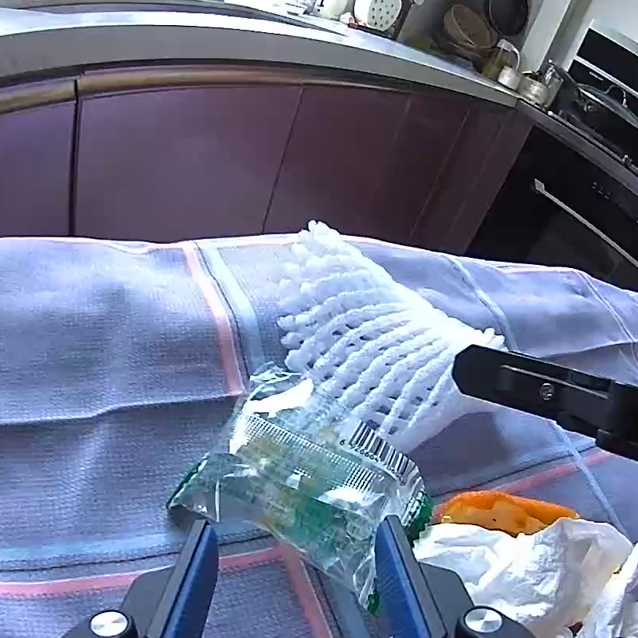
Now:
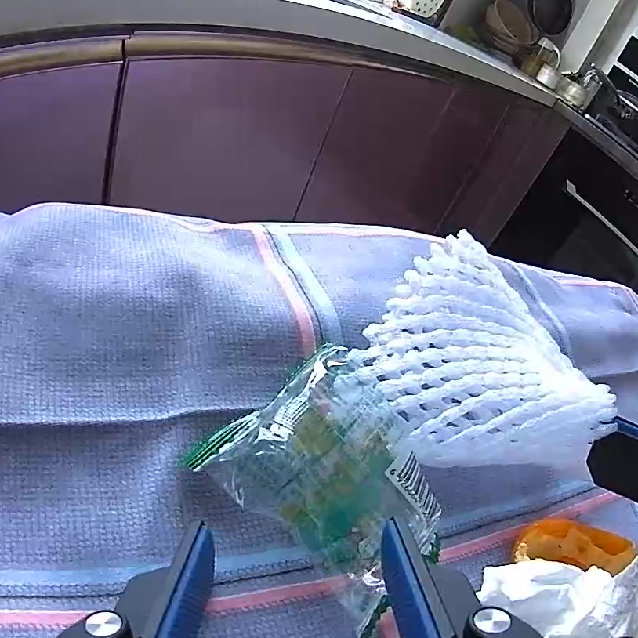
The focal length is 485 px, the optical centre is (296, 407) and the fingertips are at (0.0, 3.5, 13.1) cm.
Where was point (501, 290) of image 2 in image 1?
[377, 272]
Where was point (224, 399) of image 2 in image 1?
[146, 395]
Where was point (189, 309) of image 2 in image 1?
[116, 321]
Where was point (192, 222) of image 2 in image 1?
[129, 246]
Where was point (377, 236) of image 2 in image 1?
[301, 242]
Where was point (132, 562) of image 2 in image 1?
[64, 540]
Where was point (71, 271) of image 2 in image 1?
[15, 296]
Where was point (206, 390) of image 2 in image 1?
[130, 389]
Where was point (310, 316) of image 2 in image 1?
[229, 317]
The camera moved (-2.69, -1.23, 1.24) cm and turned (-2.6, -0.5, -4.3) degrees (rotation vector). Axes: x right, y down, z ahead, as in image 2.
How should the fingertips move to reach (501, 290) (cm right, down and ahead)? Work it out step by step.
Same point in image 1: (377, 272)
Lens distortion: too large to triangulate
Estimated depth ≈ 16.7 cm
Right of the camera ≈ 7.7 cm
Down from the camera ≈ -4.4 cm
Offset = (right, down, depth) − fingertips = (7.7, -4.4, 16.7) − (0.0, 3.5, 13.1) = (7.7, -7.9, 3.6) cm
Is that point where the fingertips would close? no
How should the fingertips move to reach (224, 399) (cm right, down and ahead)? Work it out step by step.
Same point in image 1: (146, 395)
Lens distortion: small
Without the rotation = (146, 395) rotated by (2.6, 0.5, 4.3) degrees = (152, 362)
Shift in x = 152 − 224 = -72 px
Pixels from centre = 152 − 296 = -144 px
Depth = (focal length × move right − pixels from centre × move ahead) / shift = (485 × (-2.69) − (-144) × 1.24) / (-72) = (-1304.65 − (-178.56)) / (-72) = -1126.09 / (-72) = 15.6 cm
Right of the camera = (x − centre x) × depth / focal length = (224 − 296) × 15.6 / 485 = -2.3 cm
Down from the camera = (y − centre y) × depth / focal length = (399 − 407) × 15.6 / 485 = -0.3 cm
Offset = (right, down, depth) − fingertips = (-2.3, -0.3, 15.6) − (0.0, 3.5, 13.1) = (-2.3, -3.8, 2.5) cm
Is that point where the fingertips would close? no
